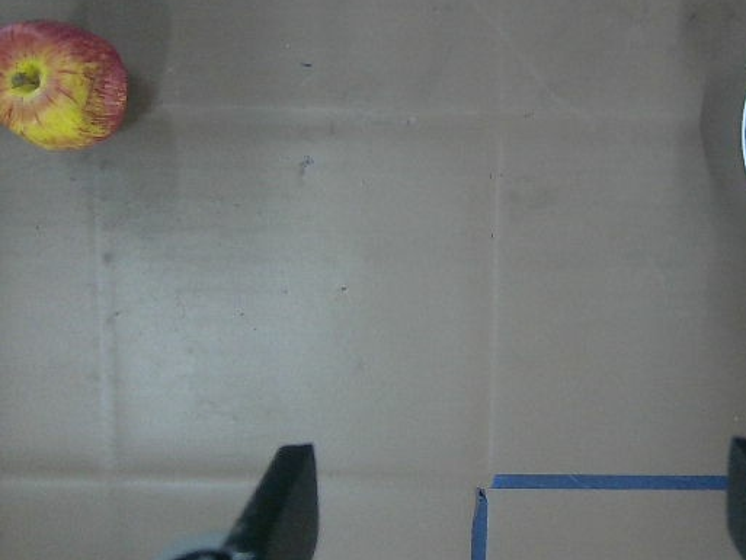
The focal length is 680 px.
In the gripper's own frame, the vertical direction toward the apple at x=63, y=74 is up.
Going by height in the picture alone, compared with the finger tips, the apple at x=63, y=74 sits higher.
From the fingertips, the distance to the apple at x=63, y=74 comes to 32 cm.
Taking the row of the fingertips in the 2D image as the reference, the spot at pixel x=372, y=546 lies below it.
